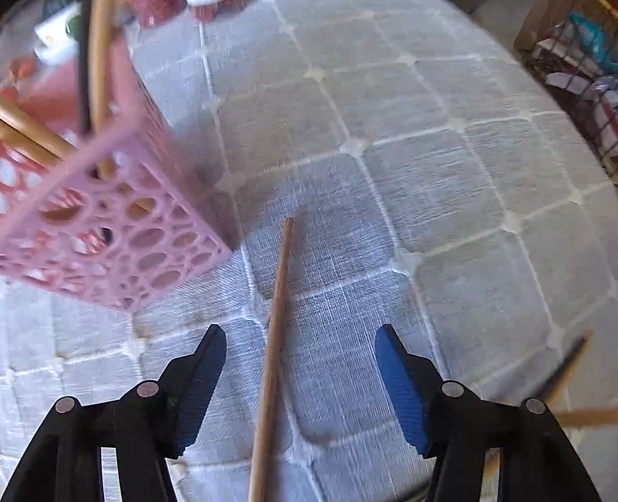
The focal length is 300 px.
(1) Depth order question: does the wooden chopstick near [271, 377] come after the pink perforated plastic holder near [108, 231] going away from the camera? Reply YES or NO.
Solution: YES
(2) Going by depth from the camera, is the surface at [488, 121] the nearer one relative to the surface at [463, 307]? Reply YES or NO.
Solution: NO
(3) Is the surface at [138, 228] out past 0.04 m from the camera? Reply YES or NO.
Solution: YES
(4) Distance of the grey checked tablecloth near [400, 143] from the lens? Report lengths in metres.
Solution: Around 0.162 m.
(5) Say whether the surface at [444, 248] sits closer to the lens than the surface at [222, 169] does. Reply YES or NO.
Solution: YES
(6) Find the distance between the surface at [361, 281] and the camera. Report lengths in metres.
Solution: Depth: 0.139 m.
